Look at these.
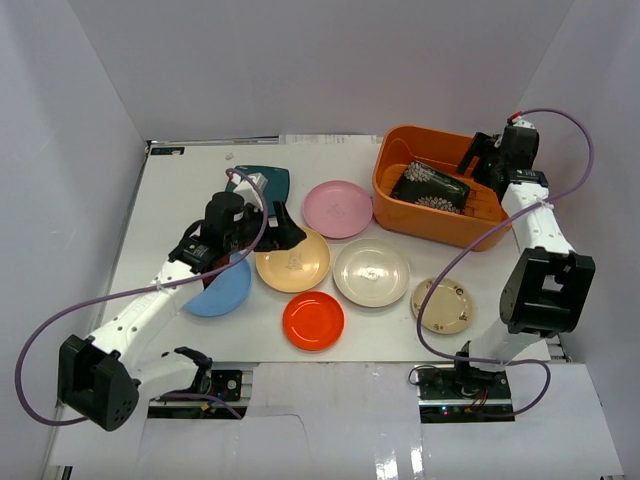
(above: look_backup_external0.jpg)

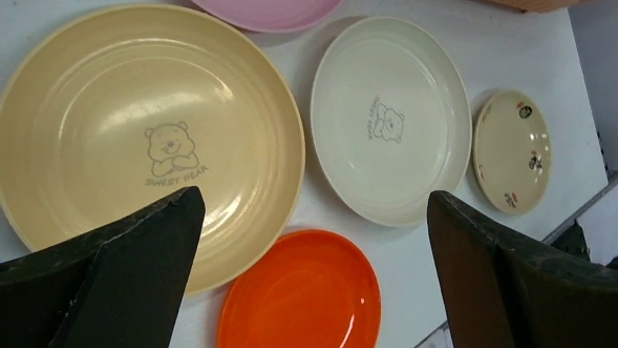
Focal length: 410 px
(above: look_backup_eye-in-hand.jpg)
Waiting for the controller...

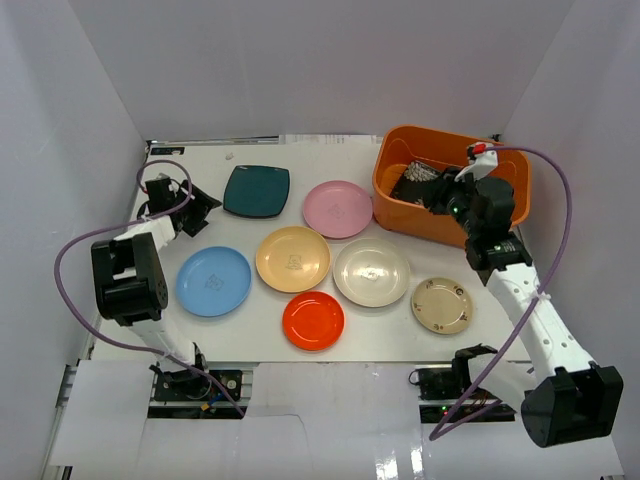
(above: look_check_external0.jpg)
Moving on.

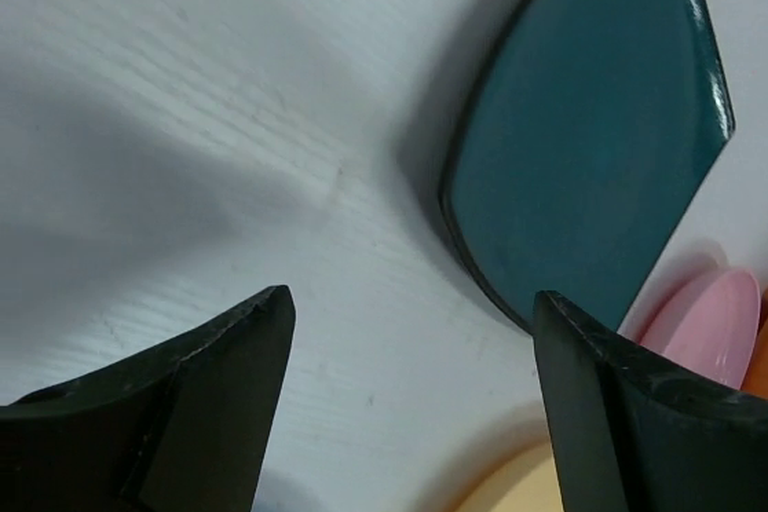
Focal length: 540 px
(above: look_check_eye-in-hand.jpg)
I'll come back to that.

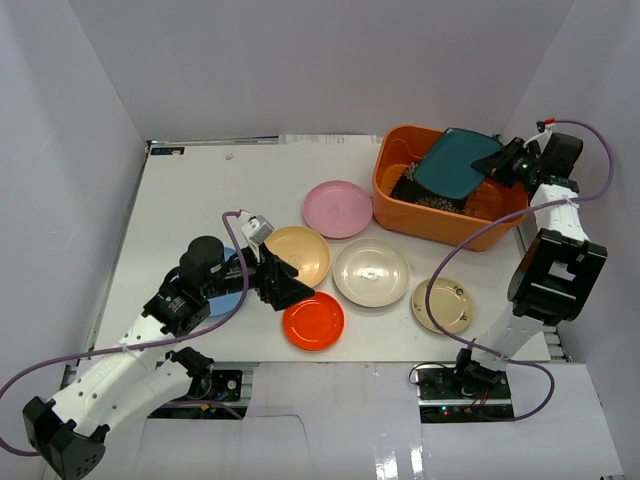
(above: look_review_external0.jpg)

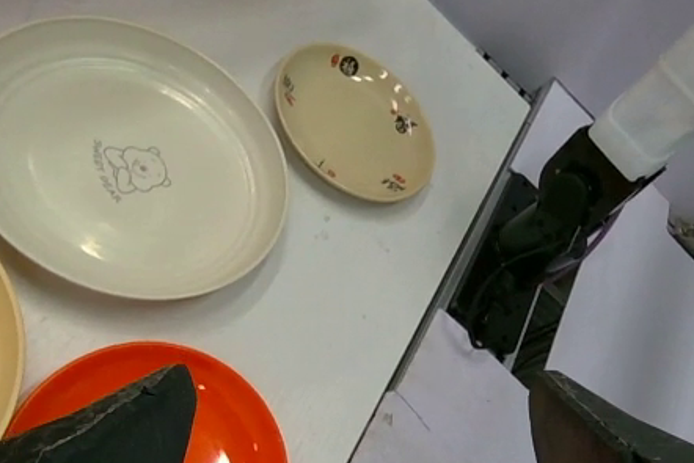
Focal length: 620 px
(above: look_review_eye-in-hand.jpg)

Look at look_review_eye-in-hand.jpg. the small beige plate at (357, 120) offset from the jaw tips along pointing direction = 15 inches
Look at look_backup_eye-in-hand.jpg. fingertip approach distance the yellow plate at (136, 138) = 4 inches
